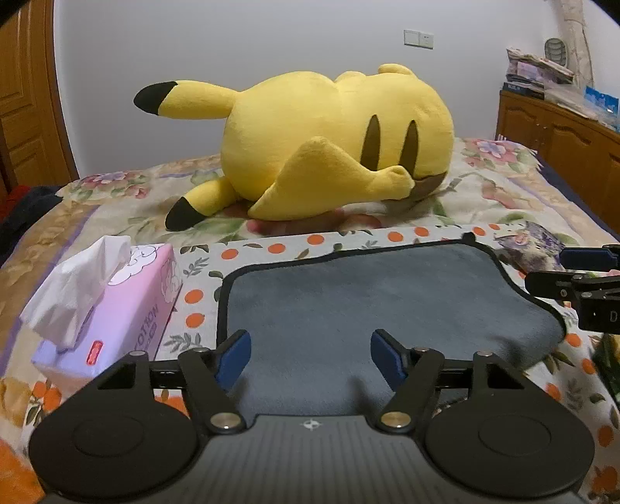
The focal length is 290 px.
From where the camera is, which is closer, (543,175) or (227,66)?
(543,175)

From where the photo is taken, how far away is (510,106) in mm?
1198

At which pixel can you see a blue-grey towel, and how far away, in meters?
(371,306), 0.244 meters

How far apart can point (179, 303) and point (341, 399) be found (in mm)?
188

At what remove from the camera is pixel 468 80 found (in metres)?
1.207

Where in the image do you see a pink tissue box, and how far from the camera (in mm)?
(116, 306), 184 mm

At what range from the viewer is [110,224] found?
1.438 ft

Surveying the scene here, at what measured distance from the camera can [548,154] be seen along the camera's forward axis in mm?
1023

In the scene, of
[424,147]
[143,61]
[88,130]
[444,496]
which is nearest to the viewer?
[444,496]

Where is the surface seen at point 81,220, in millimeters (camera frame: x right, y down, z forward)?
(-463, -96, 432)

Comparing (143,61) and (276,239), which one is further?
(143,61)

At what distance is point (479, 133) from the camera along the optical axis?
141.7 cm

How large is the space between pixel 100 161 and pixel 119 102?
0.364m

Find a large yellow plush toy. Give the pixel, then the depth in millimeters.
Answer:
[322,144], 296 millimeters

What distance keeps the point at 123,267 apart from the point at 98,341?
0.283ft

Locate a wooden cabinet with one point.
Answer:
[562, 139]

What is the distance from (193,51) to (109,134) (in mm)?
636

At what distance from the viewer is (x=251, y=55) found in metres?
1.068

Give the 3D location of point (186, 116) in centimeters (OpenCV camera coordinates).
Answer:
(-18.6, -22.5, 35.5)

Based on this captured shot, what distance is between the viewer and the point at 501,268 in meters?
0.277

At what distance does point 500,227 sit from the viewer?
1.237ft
